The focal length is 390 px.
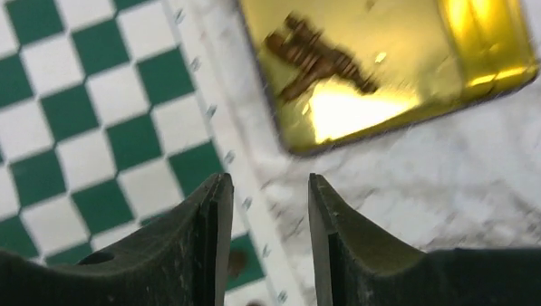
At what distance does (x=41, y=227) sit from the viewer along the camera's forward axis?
293 mm

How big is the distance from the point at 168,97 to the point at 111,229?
0.105m

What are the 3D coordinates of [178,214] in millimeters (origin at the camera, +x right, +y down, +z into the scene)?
(-24, 16, 104)

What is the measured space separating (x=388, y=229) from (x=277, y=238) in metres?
0.084

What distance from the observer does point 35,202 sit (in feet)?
0.958

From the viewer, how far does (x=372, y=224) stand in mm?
93

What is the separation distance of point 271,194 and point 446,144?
138 mm

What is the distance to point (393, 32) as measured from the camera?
0.285 metres

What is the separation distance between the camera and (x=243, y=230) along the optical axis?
295 millimetres

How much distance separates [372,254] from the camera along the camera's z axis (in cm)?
7.4

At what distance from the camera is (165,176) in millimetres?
292

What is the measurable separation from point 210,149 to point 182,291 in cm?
21.5

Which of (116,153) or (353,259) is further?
(116,153)

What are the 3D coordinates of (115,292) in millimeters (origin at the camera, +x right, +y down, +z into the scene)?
(-19, 17, 50)

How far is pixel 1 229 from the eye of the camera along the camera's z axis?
0.293 metres

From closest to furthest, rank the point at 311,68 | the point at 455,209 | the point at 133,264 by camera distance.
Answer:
the point at 133,264, the point at 311,68, the point at 455,209

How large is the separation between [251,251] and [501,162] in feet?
0.664

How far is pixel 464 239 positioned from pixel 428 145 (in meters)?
0.078

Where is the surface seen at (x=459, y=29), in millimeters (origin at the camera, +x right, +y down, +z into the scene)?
(139, -91, 279)

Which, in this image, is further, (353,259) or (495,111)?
(495,111)

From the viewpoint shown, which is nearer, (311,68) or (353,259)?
(353,259)

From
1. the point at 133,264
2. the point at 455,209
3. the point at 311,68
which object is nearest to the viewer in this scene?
the point at 133,264

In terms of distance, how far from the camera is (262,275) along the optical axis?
297 mm
